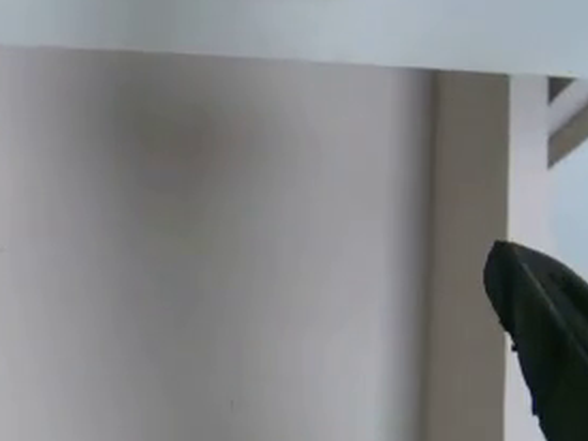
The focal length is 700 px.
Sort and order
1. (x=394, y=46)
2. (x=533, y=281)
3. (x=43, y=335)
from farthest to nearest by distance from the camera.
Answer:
(x=43, y=335) > (x=394, y=46) > (x=533, y=281)

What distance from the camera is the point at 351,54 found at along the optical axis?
1.065 ft

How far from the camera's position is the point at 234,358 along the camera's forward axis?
470 mm

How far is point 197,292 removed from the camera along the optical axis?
1.587 feet

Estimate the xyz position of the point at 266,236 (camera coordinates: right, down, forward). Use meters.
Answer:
(-0.021, 0.012, 0.498)

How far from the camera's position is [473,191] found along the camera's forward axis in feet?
1.338

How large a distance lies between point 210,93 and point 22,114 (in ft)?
0.459

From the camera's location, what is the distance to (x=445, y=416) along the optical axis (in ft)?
1.362

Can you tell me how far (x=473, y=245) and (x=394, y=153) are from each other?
0.136 m

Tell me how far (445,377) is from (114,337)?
8.54 inches

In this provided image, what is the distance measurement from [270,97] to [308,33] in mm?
214

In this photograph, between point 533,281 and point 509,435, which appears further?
point 509,435

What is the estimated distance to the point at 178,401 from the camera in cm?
45.7

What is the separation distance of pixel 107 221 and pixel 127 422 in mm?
143

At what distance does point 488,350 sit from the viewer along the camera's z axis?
14.22 inches

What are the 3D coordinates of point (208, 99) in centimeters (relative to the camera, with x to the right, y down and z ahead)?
(-6.4, -8.8, 51.7)

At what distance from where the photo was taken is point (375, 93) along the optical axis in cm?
52.6

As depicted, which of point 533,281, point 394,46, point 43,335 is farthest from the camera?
point 43,335

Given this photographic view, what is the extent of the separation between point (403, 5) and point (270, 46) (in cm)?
5.9

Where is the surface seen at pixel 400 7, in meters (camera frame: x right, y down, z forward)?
(0.040, -0.082, 0.290)

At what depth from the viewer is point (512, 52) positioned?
0.324 meters

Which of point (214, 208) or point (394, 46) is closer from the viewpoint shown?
point (394, 46)
